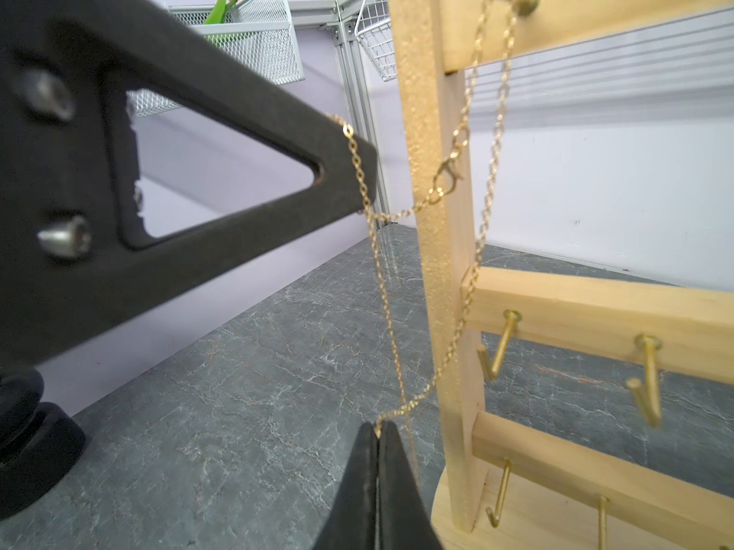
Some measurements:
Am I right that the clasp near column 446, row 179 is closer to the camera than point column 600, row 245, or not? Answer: Yes.
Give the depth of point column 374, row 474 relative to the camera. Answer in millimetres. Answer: Roughly 73mm.
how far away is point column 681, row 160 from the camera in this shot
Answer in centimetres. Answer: Roughly 31.5cm.
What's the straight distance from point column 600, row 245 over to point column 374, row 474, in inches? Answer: Roughly 18.2in.
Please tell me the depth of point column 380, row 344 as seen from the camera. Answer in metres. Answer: Roughly 0.377m.
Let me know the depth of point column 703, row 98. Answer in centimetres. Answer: Roughly 28.7cm.
